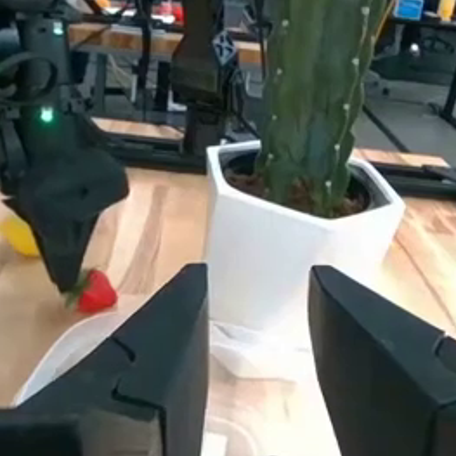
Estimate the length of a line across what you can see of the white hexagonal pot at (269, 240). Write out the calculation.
Physical span ≈ 12.3 cm
Opposite edges: (207, 234), (380, 263)
Apparent span = √((380 − 207)² + (263 − 234)²) = 175 px
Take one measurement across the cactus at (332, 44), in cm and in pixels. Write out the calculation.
Physical span ≈ 6.2 cm
Opposite edges: (272, 34), (371, 51)
Apparent span = √((371 − 272)² + (51 − 34)²) = 100 px
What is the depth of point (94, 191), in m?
0.385
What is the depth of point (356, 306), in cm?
8.7
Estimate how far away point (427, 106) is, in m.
4.971
